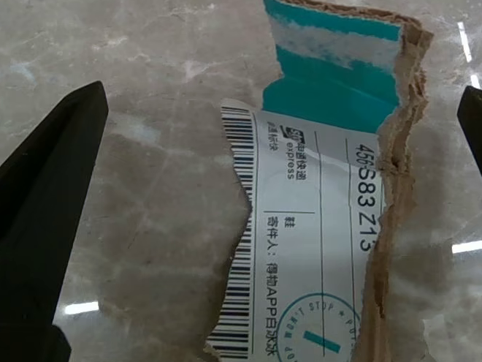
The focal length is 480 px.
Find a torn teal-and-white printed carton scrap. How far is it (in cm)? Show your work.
Pixel: (317, 202)
Endpoints: (236, 175), (409, 200)
Size in the image = sqrt((409 - 236)^2 + (200 - 175)^2) = 175 px
Physical size: about 5.5 cm
Distance = focal length * physical size / size in the image = 480 * 5.5 / 175 = 15.1 cm
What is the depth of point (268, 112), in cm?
15.5
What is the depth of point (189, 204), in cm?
14.7
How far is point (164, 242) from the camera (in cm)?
14.4
